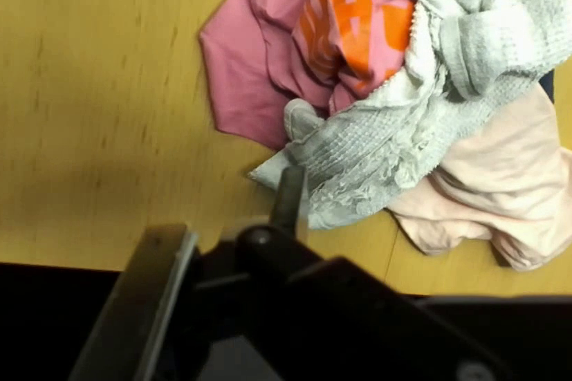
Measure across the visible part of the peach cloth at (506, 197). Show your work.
Actual size: about 17.8 cm
Edges: (431, 254), (571, 150)
Size in pixels = sqrt((571 - 431)^2 + (254 - 150)^2) = 174 px
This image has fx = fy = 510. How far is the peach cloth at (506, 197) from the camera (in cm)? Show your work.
Distance from the camera = focal length * actual size / size in pixels = 510 * 17.8 / 174 = 52.2 cm
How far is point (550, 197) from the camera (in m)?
0.501
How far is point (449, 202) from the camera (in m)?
0.512
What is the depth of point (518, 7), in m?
0.335
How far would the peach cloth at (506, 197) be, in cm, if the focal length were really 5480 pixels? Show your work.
Distance from the camera = focal length * actual size / size in pixels = 5480 * 17.8 / 174 = 560.6 cm
